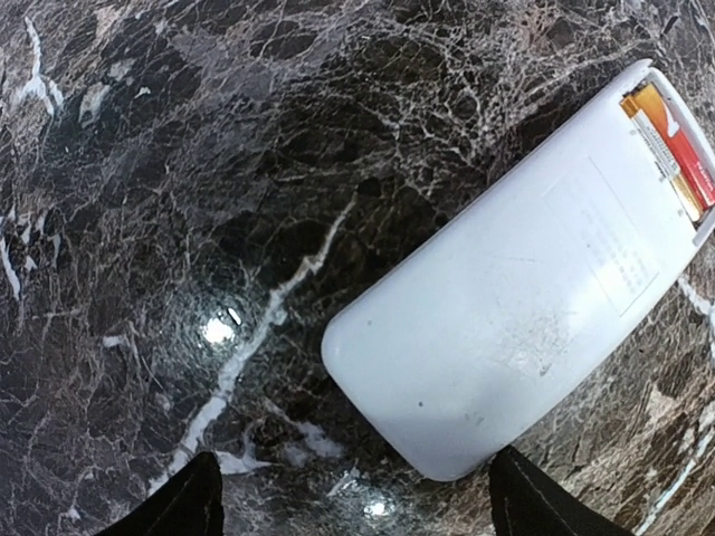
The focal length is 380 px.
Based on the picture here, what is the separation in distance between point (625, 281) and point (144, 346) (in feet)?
0.454

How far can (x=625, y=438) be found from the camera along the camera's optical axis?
9.8cm

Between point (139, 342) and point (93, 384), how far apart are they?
2.9 centimetres

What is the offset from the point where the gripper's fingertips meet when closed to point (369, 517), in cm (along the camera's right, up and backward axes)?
(0.4, -2.5, -1.2)

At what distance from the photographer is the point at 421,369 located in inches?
3.30

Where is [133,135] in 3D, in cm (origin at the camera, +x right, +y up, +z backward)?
(-6.8, 4.2, -10.4)

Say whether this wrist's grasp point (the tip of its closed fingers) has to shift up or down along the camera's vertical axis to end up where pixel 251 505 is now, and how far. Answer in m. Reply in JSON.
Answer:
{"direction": "down", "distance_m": 0.023}

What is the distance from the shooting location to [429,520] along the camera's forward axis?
0.339 ft

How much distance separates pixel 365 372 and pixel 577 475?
0.087 metres

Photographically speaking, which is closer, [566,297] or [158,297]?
[566,297]

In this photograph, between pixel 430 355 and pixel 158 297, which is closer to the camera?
pixel 430 355

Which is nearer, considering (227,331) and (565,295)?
(565,295)

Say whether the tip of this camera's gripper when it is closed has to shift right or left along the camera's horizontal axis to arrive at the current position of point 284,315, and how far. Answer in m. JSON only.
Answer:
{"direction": "left", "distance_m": 0.020}

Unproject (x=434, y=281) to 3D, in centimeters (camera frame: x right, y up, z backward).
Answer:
(1.9, -0.3, -8.3)

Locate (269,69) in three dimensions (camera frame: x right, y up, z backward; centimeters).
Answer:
(-2.3, 5.8, -10.0)

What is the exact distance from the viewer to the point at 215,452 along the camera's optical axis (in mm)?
107

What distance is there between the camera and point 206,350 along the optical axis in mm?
105

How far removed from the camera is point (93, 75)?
0.104 meters

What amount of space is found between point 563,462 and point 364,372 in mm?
78

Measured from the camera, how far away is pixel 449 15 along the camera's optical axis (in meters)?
0.096

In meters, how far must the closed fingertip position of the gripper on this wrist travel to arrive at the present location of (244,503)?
0.046

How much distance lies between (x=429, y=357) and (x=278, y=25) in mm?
103

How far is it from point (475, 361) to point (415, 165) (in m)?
0.053

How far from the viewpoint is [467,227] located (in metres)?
0.082

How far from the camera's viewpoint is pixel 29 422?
112 mm
